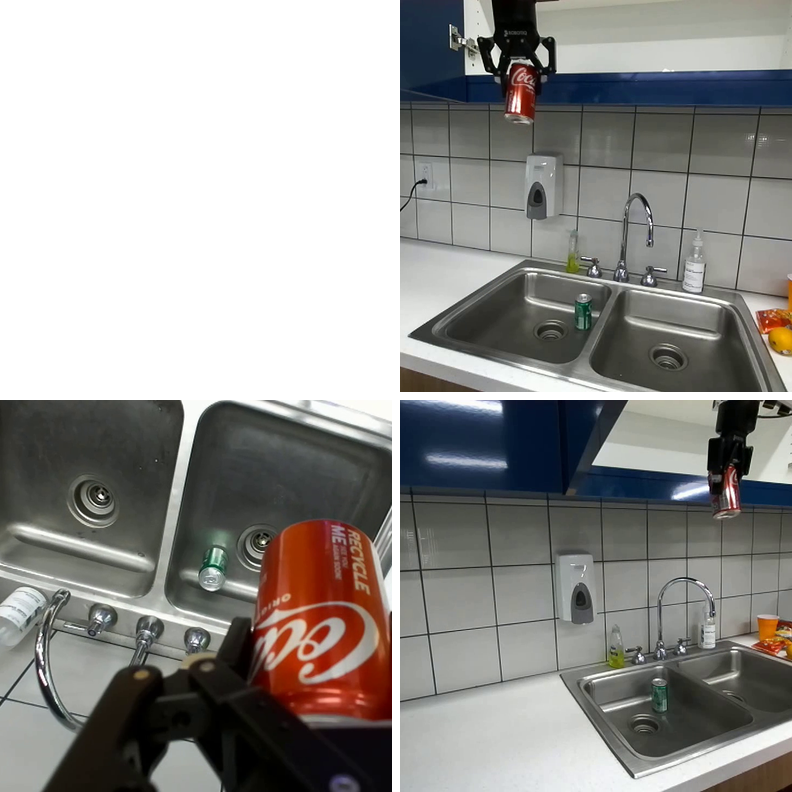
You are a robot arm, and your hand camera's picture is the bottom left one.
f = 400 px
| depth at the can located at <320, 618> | 13.3 cm. |
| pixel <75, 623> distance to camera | 89.9 cm. |
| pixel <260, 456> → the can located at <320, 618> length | 70.5 cm. |
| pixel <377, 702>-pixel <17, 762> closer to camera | Pixel <377, 702>. |
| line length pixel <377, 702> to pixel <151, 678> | 6.8 cm. |
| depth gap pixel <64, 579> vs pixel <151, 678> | 74.5 cm. |
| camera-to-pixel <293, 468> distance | 77.4 cm. |
